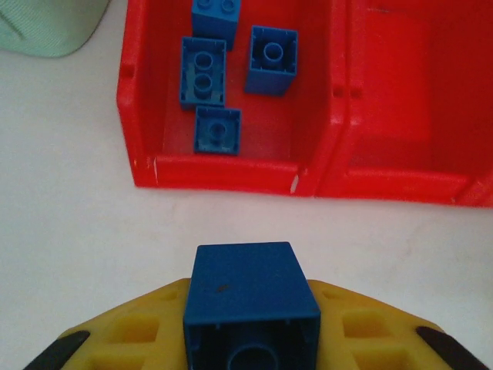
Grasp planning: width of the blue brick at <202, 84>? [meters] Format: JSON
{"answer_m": 0.031}
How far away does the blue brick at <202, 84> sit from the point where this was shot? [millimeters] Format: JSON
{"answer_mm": 218}
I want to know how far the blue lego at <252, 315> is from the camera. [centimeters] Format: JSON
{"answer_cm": 6.2}
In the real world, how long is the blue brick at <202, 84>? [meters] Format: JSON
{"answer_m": 0.047}
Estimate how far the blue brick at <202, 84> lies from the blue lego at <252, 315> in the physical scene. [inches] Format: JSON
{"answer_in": 7.4}
